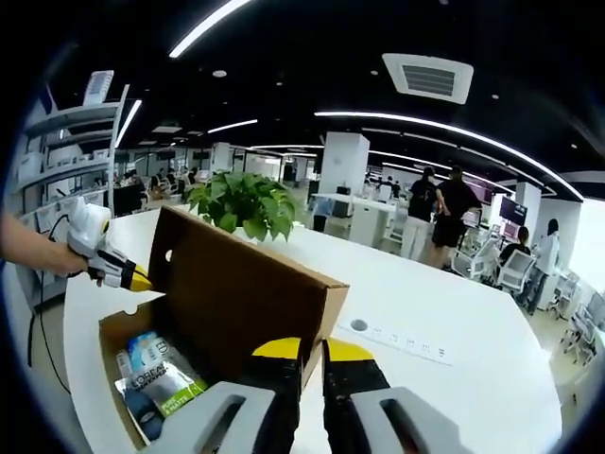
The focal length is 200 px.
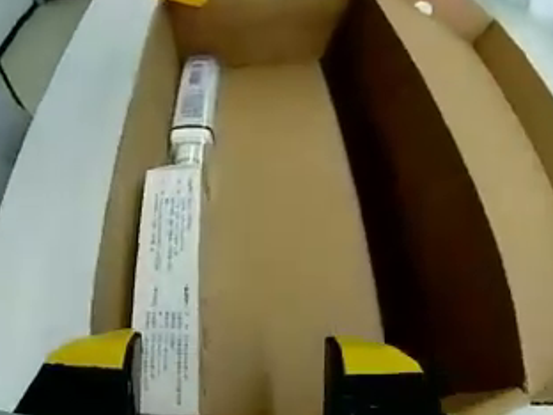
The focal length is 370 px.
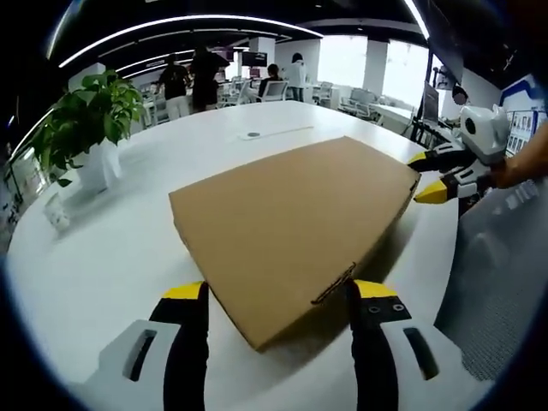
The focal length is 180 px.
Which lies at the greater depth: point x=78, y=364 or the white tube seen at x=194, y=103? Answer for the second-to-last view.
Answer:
white tube seen at x=194, y=103
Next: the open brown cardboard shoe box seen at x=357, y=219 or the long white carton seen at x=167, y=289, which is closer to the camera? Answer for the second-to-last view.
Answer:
long white carton
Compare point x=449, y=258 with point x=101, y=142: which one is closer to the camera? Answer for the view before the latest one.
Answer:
point x=449, y=258
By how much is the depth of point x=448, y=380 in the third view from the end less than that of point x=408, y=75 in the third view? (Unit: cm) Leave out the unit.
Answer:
255
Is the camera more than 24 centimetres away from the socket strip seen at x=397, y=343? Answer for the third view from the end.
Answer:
yes
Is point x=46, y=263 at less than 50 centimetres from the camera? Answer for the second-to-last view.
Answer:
yes
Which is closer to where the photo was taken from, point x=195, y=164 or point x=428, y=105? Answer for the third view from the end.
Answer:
point x=428, y=105
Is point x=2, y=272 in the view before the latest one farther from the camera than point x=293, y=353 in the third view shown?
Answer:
yes
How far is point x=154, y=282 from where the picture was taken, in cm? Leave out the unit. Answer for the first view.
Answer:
26
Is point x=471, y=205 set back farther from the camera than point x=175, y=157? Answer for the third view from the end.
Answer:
no
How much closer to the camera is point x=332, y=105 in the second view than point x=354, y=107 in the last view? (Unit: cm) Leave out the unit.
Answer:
327
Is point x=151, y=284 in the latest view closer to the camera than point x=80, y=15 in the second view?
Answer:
yes
